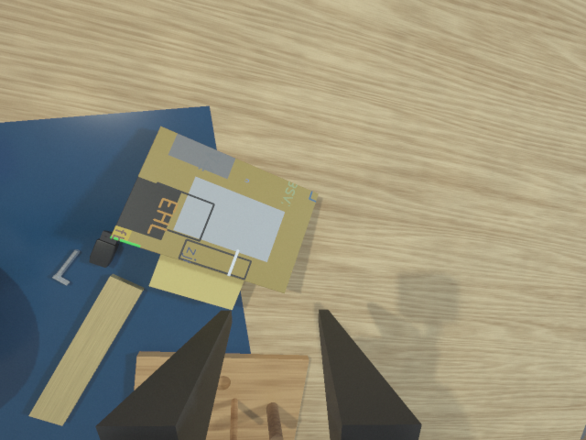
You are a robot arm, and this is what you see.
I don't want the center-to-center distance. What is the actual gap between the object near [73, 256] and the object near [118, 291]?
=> 3 centimetres
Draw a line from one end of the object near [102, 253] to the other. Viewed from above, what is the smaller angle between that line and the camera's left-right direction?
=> 64°
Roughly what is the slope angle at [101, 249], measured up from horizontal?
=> 0°
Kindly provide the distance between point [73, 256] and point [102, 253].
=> 3 centimetres
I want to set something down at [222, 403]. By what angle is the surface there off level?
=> 0°
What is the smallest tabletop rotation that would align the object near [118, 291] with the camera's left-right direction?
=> 58°
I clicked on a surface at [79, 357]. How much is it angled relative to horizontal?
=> 0°
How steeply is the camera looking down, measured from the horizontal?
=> 75°
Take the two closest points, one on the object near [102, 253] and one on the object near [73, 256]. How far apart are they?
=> 1 centimetre
